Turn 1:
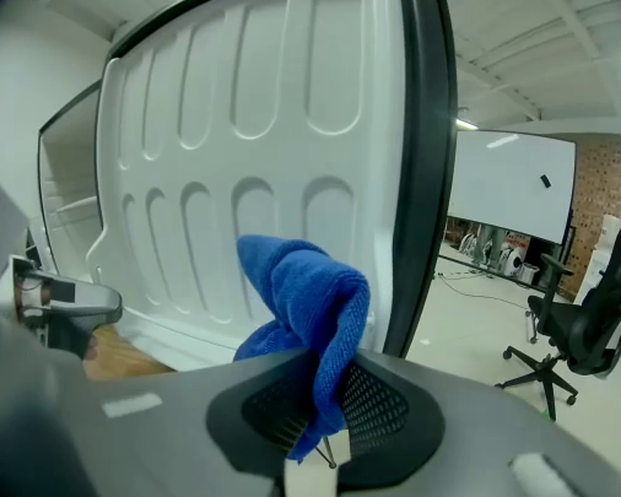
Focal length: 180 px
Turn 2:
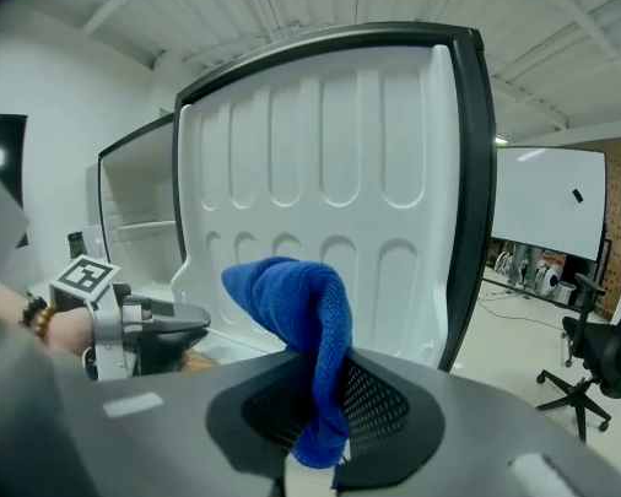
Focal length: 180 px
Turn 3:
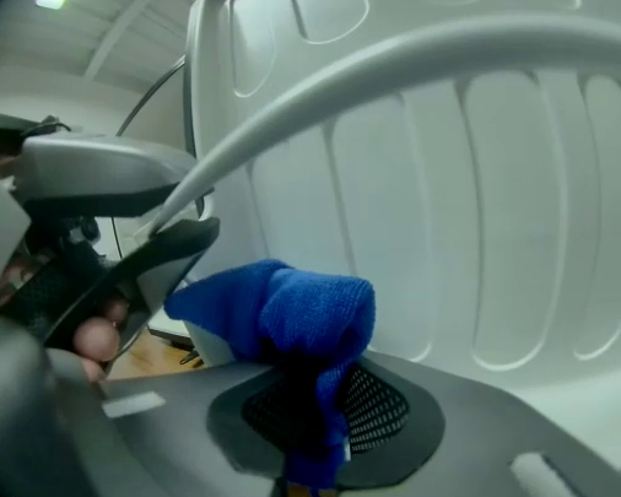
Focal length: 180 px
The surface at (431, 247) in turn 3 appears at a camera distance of 71 mm.
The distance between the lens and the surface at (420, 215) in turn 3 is 70 mm.
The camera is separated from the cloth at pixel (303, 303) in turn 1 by 85 mm.
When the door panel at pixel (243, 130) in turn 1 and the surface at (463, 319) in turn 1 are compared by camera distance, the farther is the surface at (463, 319) in turn 1.
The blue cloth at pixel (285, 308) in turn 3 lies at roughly 83 mm from the camera.
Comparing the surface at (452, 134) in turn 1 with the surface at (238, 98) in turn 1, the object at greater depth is the surface at (238, 98) in turn 1.
